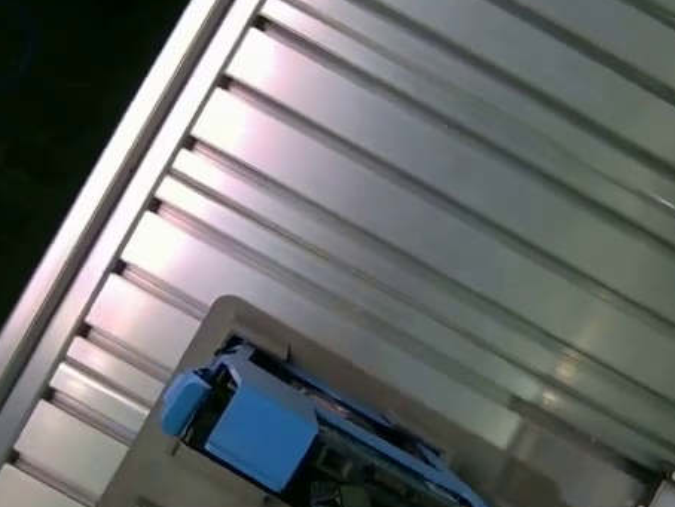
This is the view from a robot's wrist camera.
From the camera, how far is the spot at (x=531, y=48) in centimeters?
about 34.6 centimeters
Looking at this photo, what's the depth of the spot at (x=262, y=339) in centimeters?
about 31.3 centimeters
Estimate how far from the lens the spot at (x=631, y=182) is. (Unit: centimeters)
about 34.5 centimeters
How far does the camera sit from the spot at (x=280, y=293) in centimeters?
about 32.5 centimeters
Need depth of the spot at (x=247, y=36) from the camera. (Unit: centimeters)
about 33.5 centimeters
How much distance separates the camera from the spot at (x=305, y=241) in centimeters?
about 32.9 centimeters
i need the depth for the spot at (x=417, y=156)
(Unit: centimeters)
about 33.7 centimeters
